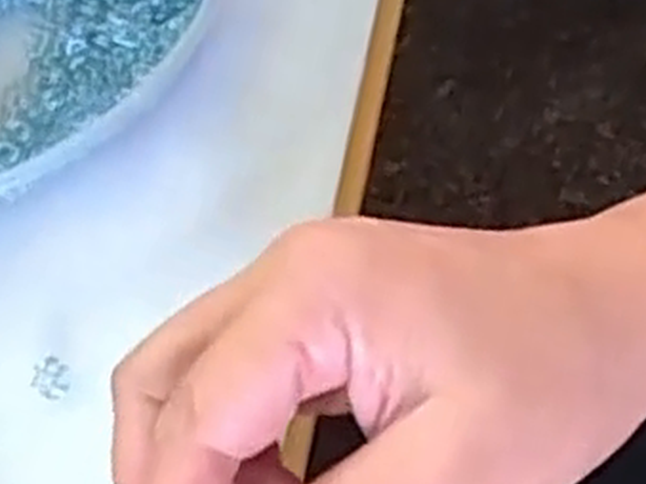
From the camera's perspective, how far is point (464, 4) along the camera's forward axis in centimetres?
114.5

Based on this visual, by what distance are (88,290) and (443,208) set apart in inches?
27.79

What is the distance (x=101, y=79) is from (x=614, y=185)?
2.438 ft

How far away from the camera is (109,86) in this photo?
1.373 feet

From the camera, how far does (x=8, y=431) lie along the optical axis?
375 mm

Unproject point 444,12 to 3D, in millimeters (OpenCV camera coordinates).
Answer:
(120, -225, 1137)

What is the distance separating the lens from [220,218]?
0.419m

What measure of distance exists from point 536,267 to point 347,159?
20.7 cm

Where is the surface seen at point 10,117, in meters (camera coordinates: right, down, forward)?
(-0.113, -0.045, 0.426)

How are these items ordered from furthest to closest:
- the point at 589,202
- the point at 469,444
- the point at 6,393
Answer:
the point at 589,202 → the point at 6,393 → the point at 469,444

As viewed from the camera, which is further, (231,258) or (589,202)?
(589,202)

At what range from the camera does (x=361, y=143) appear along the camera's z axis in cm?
46.3

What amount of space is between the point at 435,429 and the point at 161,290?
6.94 inches

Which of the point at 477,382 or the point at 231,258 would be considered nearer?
the point at 477,382

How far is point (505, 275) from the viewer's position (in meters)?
0.250

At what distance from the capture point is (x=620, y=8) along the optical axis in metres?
1.160

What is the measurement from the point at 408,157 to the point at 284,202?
659mm

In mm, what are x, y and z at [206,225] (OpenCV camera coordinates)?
(-41, -6, 416)

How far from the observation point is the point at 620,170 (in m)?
1.078

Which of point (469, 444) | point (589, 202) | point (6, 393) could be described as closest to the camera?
point (469, 444)

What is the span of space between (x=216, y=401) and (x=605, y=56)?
957 mm

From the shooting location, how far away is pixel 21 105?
0.428 meters
